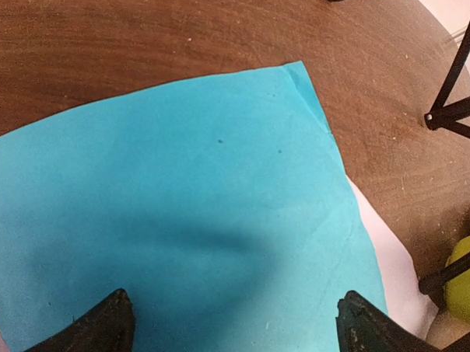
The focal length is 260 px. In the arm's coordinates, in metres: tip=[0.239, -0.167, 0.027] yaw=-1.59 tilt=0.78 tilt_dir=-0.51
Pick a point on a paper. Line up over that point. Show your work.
Paper: at (196, 194)
Where the gripper would land: (217, 298)
Offset right in the picture ≈ -0.011 m
Offset up in the picture ≈ 0.048 m
Picture right, in the arm's axes = (cos(yaw), sin(yaw)) = (cos(-1.59), sin(-1.59)) = (-0.019, -1.000)
Picture up, in the arm's axes = (-sin(yaw), cos(yaw)) = (1.000, -0.019)
Move = offset right × picture right + offset up × picture up = -0.011 × (-0.019, -1.000) + 0.048 × (1.000, -0.019) = (0.048, 0.010) m
Goal = tip + move = (0.239, -0.167) + (0.048, 0.010) = (0.287, -0.157) m
Length of the move = √(0.048² + 0.010²) = 0.049 m
Lined up before moving (within 0.02 m)? 0.049 ≥ 0.02, so no
